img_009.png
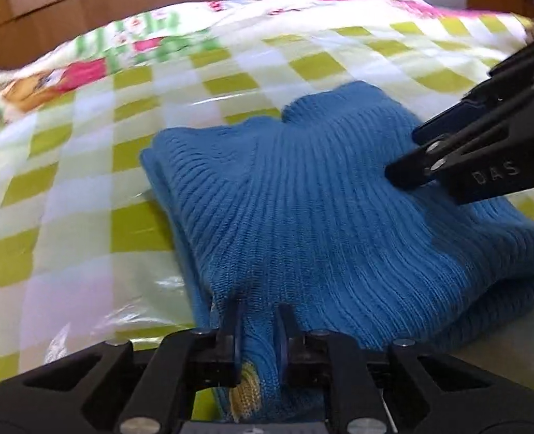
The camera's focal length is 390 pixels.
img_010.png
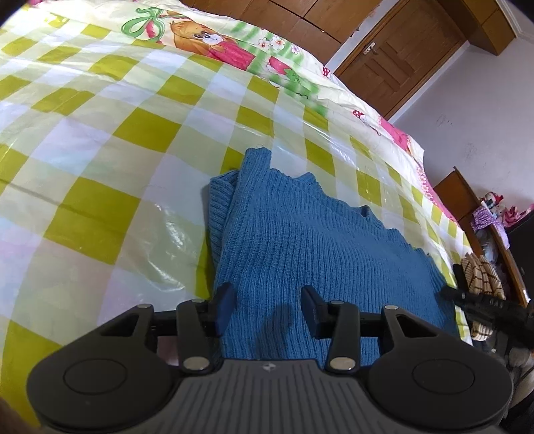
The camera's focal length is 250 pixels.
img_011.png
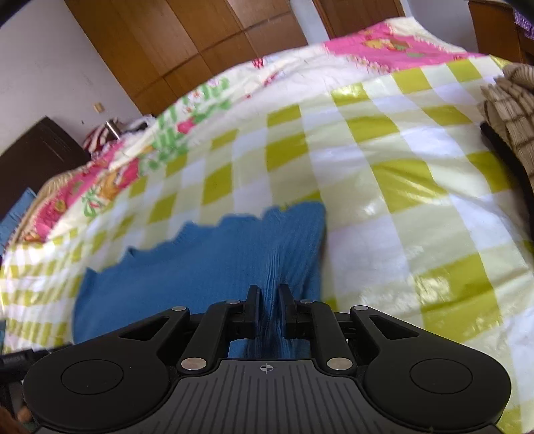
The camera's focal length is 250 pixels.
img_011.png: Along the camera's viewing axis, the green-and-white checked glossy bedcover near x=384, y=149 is 23.0 cm out.
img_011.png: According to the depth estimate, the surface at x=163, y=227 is 35.2 cm from the camera.
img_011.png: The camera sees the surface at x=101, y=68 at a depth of 159.7 cm.
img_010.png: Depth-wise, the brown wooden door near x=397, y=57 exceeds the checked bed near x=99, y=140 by 182.2 cm.
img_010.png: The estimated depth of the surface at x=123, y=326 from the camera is 7.6 cm.
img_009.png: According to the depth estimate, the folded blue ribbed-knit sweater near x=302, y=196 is 18.0 cm from the camera.
